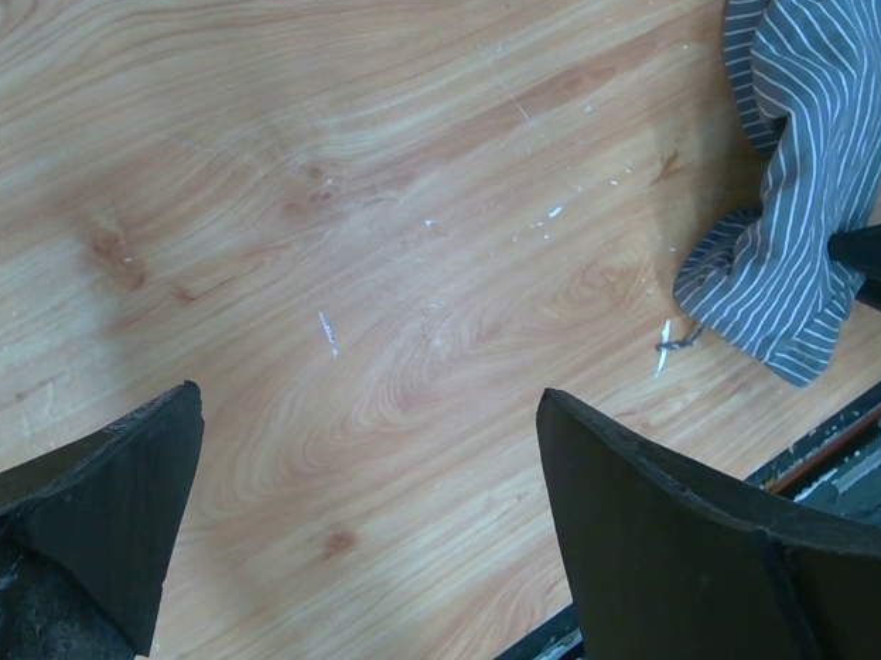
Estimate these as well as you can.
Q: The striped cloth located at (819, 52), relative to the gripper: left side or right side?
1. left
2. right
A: 2
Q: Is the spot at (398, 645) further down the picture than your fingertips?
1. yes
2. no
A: 1
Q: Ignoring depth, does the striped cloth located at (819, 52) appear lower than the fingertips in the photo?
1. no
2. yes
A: 1
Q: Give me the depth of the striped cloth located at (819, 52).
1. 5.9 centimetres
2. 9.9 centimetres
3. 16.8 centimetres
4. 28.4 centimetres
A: 4
